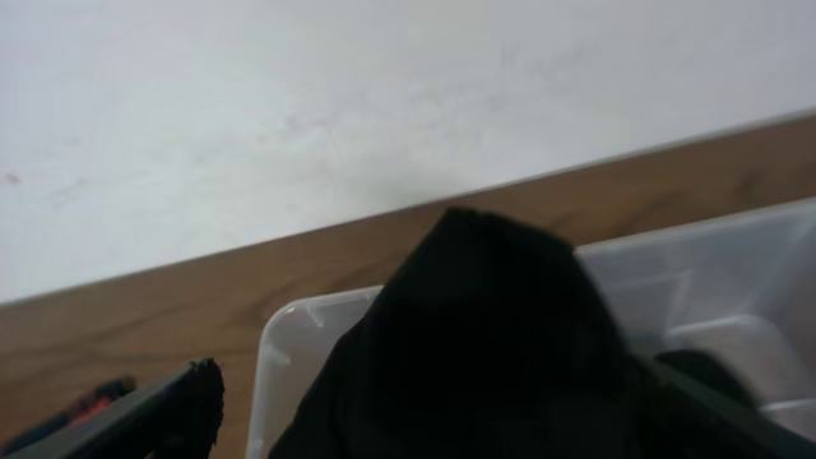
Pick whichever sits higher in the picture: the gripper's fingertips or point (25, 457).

The gripper's fingertips.

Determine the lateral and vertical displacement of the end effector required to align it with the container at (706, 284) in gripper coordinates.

21.3 cm right, 9.3 cm down.

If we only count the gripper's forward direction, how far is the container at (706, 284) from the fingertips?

Approx. 17.7 cm.

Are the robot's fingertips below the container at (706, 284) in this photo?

Yes.

